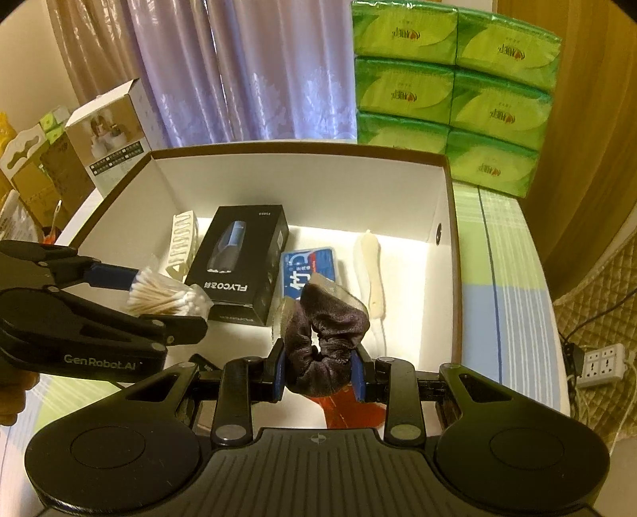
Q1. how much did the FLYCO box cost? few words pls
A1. Can't tell from the photo.

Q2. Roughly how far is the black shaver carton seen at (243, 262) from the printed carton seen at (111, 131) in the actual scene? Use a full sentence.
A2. The distance of the black shaver carton seen at (243, 262) from the printed carton seen at (111, 131) is about 0.358 metres.

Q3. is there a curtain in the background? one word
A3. Yes

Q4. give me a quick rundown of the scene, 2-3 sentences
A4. Two black grippers are working over an open white box on a table with a striped cloth. One holds a dark scrunchie and the other is at a bundle of cotton swabs, while a black FLYCO box, a blue packet and a cream-handled item sit in the white box. Green packs are stacked behind it, with a shiny curtain and some other boxes in the background.

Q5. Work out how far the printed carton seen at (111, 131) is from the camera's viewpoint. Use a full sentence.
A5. The distance from the camera to the printed carton seen at (111, 131) is 0.356 metres.

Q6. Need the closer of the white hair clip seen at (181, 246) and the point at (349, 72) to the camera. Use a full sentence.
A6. Of the point at (349, 72) and the white hair clip seen at (181, 246), the one nearer the lens is the white hair clip seen at (181, 246).

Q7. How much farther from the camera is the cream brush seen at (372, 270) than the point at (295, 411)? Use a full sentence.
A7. The cream brush seen at (372, 270) is more remote from the camera than the point at (295, 411) by 0.063 metres.

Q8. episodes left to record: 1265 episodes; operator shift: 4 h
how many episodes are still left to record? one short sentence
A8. There are 1265 episodes left to record.

